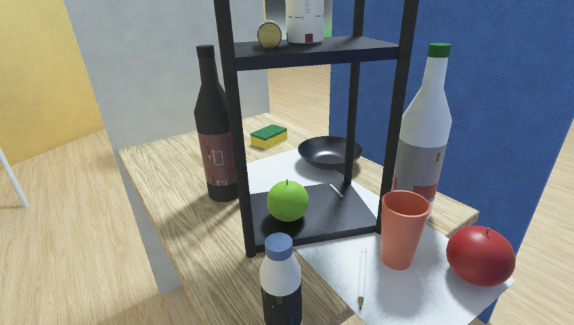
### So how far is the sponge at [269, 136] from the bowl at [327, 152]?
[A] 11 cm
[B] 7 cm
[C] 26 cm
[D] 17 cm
D

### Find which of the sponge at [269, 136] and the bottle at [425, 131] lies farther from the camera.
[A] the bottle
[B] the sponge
B

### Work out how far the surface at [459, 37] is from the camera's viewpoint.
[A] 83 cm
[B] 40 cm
A

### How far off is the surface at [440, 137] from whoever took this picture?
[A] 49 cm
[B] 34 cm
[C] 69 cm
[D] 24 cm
A

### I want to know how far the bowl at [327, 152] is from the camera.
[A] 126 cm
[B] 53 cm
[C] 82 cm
C

